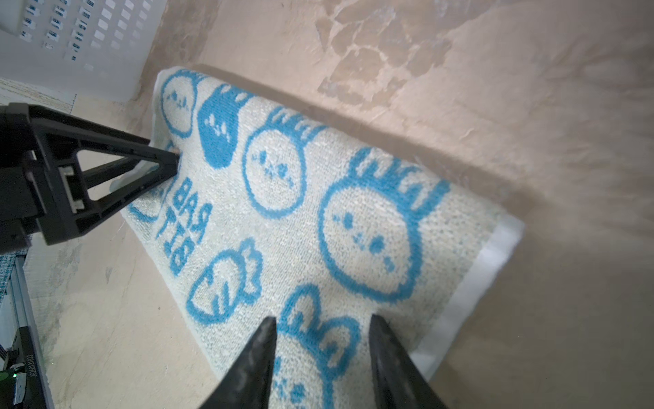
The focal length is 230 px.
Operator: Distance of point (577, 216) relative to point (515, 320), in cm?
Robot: 3.9 centimetres
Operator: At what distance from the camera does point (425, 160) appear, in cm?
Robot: 10.4 centimetres
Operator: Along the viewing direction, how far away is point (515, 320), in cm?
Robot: 8.1 centimetres
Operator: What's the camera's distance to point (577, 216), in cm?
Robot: 7.7 centimetres
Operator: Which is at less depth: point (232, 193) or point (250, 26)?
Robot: point (232, 193)
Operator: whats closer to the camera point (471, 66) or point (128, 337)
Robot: point (471, 66)
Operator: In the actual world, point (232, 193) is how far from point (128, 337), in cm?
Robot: 18.1 centimetres
